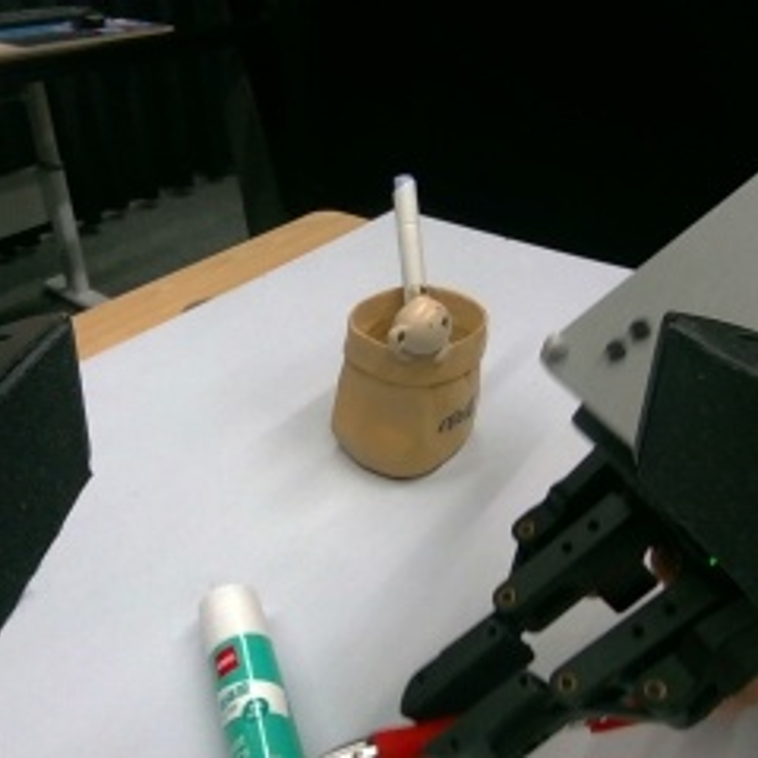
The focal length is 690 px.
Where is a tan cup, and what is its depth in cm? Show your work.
Pixel: (405, 399)
Endpoints: (343, 369), (477, 392)
Apparent size = sqrt((477 - 343)^2 + (392 - 369)^2) = 136 px
Physical size: about 7.1 cm
Distance from the camera = focal length * physical size / apparent size = 690 * 7.1 / 136 = 36.0 cm
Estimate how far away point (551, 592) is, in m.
0.205
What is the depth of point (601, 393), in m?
0.155
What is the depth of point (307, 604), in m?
0.303
